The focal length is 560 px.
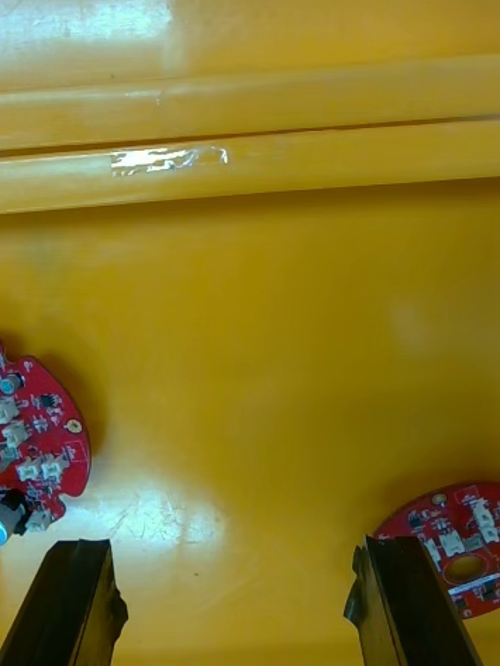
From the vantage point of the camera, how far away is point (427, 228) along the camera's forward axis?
0.215 metres

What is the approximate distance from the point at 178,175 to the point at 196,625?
23.1 centimetres

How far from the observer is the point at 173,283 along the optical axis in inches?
8.68

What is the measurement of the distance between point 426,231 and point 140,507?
0.173 meters

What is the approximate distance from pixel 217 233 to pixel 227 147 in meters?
0.072

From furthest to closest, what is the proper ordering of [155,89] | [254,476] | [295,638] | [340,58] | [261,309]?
[295,638] > [254,476] > [261,309] > [340,58] > [155,89]

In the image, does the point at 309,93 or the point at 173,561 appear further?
the point at 173,561

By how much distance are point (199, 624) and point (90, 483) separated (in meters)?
0.094

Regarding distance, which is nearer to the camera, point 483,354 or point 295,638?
point 483,354

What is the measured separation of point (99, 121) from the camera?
0.462 feet

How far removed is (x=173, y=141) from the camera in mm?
143

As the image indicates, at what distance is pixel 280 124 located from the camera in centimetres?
14.2

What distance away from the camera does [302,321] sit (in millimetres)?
227

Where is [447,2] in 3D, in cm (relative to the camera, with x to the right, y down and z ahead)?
(7.0, -11.7, 18.8)

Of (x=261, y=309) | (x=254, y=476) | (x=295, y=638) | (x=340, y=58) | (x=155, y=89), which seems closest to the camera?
(x=155, y=89)

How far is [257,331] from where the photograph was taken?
22.8cm

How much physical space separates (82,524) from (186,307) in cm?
11.6

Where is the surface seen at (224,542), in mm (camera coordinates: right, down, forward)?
(-12, 98, 265)

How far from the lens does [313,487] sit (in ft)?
0.838

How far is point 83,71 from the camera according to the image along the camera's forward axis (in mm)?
193

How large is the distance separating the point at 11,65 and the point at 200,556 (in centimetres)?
22.5

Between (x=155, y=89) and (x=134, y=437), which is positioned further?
(x=134, y=437)

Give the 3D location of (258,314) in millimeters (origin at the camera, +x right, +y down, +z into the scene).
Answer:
(3, -8, 226)
